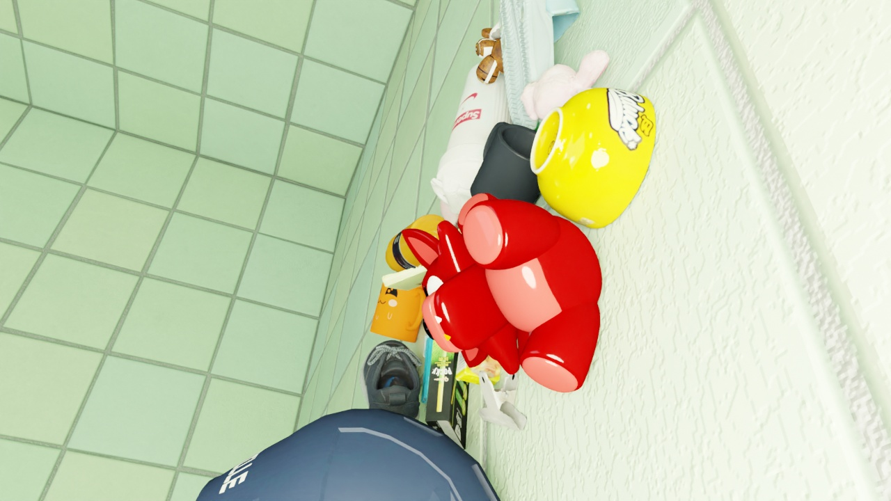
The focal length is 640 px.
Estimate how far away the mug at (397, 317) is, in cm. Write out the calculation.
Opposite edges: (418, 287), (406, 341)
Physical span parallel to the image plane ≈ 9.1 cm
Span in the image = sqrt((418 - 406)^2 + (341 - 287)^2) = 55 px
Depth = focal length * physical span / span in the image = 640 * 9.1 / 55 = 105.9 cm
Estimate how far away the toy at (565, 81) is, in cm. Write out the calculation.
Opposite edges: (524, 108), (607, 53)
Physical span parallel to the image plane ≈ 9.9 cm
Span in the image = sqrt((607 - 524)^2 + (108 - 53)^2) = 100 px
Depth = focal length * physical span / span in the image = 640 * 9.9 / 100 = 63.4 cm
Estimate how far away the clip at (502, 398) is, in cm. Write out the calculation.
Opposite edges: (509, 375), (509, 428)
Physical span parallel to the image plane ≈ 5.1 cm
Span in the image = 428 - 375 = 53 px
Depth = focal length * physical span / span in the image = 640 * 5.1 / 53 = 61.6 cm
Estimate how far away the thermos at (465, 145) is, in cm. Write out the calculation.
Opposite edges: (501, 75), (450, 221)
Physical span parallel to the image plane ≈ 20.1 cm
Span in the image = sqrt((501 - 450)^2 + (221 - 75)^2) = 155 px
Depth = focal length * physical span / span in the image = 640 * 20.1 / 155 = 83.0 cm
